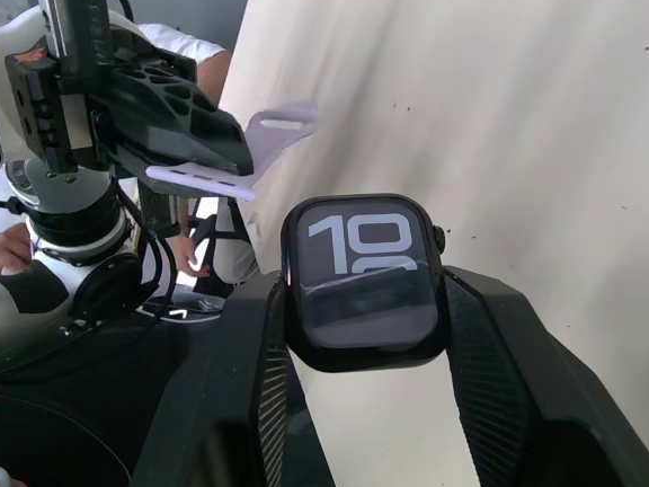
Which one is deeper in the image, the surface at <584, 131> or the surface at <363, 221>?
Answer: The surface at <584, 131>
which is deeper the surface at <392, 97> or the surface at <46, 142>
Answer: The surface at <392, 97>
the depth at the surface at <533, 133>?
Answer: Approx. 5.8in
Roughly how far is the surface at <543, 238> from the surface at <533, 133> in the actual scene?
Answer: Approx. 1.4in
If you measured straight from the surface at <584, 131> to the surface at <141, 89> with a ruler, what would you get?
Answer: Approx. 5.2in
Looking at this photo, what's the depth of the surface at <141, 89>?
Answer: Approx. 5.1in
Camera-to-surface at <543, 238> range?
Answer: Approx. 5.4in
